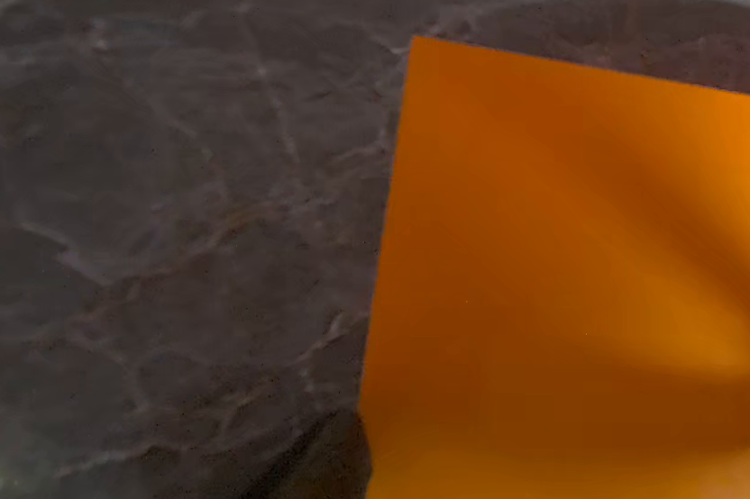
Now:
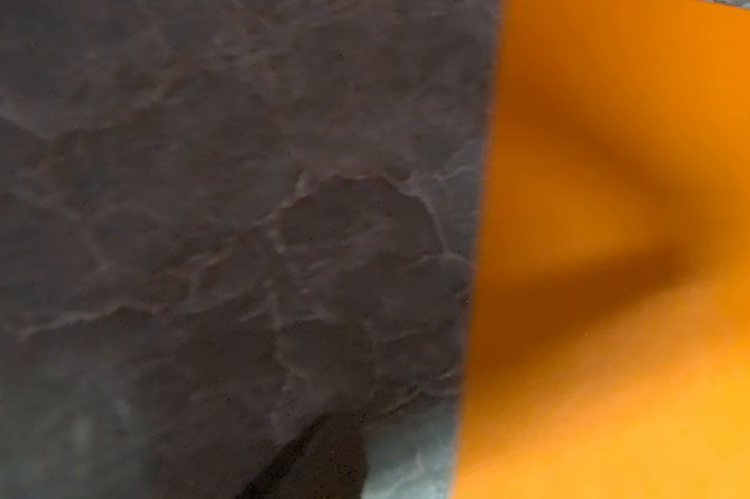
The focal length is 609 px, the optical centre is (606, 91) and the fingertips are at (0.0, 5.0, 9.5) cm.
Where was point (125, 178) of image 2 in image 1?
[173, 322]
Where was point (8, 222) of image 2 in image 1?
[58, 366]
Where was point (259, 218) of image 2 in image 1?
[292, 358]
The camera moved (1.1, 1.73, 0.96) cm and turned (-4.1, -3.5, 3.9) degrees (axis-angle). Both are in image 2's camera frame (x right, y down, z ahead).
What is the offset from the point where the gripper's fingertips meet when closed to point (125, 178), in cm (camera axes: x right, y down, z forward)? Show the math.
Same point in image 1: (173, 322)
Lens distortion: small
Corrected for the turn = (173, 322) rotated by (4.1, 3.5, -3.9) degrees = (250, 291)
Shift in x = 250 - 125 = 125 px
Pixels from centre = 250 - 606 = -356 px
Depth = (focal length * move right - pixels from centre * move ahead) / shift = (609 * 1.1 - (-356) * 0.96) / 125 = (669.9 - (-341.76)) / 125 = 1011.66 / 125 = 8.1 cm
Right of the camera = (x - centre x) * depth / focal length = (125 - 606) * 8.1 / 609 = -6.4 cm
Down from the camera = (y - centre y) * depth / focal length = (178 - 91) * 8.1 / 609 = 1.2 cm
Offset = (right, down, depth) - fingertips = (-6.4, 1.2, 8.1) - (0.0, 5.0, 9.5) = (-6.4, -3.8, -1.4) cm
Between the fingers? no
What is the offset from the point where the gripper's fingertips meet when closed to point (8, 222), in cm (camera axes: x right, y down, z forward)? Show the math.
Same point in image 1: (58, 366)
Lens distortion: small
Corrected for the turn = (58, 366) rotated by (4.1, 3.5, -3.9) degrees = (153, 335)
Shift in x = 153 - 8 = 145 px
Pixels from centre = 153 - 606 = -453 px
Depth = (focal length * move right - pixels from centre * move ahead) / shift = (609 * 1.1 - (-453) * 0.96) / 145 = (669.9 - (-434.88)) / 145 = 1104.78 / 145 = 7.6 cm
Right of the camera = (x - centre x) * depth / focal length = (8 - 606) * 7.6 / 609 = -7.5 cm
Down from the camera = (y - centre y) * depth / focal length = (222 - 91) * 7.6 / 609 = 1.6 cm
Offset = (right, down, depth) - fingertips = (-7.5, 1.6, 7.6) - (0.0, 5.0, 9.5) = (-7.5, -3.4, -1.9) cm
Between the fingers? no
